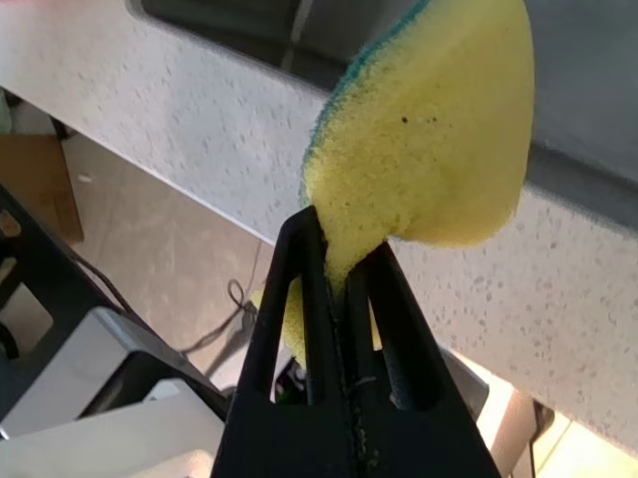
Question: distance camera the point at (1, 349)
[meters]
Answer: The depth is 0.497m.

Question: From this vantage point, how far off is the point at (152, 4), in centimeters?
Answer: Close to 43.9cm.

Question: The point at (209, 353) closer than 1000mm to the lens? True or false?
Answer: false

